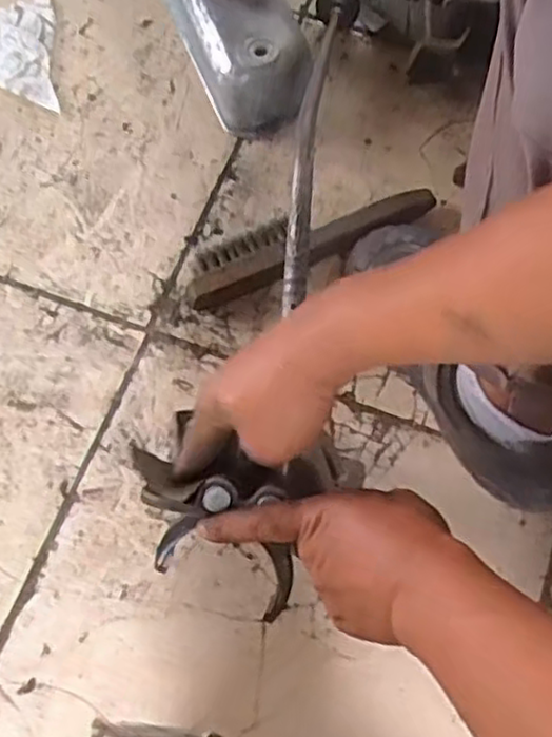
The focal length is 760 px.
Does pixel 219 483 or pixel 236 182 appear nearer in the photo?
pixel 219 483

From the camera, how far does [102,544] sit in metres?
0.663

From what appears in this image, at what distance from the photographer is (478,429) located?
0.598 m

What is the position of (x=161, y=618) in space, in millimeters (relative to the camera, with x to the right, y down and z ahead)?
(-92, 203, 640)

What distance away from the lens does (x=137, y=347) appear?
0.711 m

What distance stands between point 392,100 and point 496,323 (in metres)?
0.510

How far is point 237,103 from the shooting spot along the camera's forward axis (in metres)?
0.727

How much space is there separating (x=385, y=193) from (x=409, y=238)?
109 millimetres

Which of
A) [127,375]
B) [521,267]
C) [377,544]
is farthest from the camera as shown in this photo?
[127,375]

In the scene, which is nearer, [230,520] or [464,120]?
[230,520]

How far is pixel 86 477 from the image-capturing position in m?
0.679

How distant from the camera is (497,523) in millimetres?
639

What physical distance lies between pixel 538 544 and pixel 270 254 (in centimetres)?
34.2

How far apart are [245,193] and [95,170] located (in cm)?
15.7

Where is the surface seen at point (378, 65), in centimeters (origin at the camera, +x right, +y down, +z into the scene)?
(10.7, -31.6, 77.2)

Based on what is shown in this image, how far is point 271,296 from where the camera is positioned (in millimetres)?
704

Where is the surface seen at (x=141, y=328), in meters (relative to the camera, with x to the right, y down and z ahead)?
(-0.124, -0.038, 0.716)

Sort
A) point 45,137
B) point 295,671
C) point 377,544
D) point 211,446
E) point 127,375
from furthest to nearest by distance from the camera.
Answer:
point 45,137 > point 127,375 > point 295,671 > point 211,446 > point 377,544

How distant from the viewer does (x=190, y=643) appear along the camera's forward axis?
2.073 feet

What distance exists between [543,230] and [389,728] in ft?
1.468

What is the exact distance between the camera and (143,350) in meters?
0.711

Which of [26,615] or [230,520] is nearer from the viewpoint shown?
[230,520]

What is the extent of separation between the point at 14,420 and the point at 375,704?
1.288ft
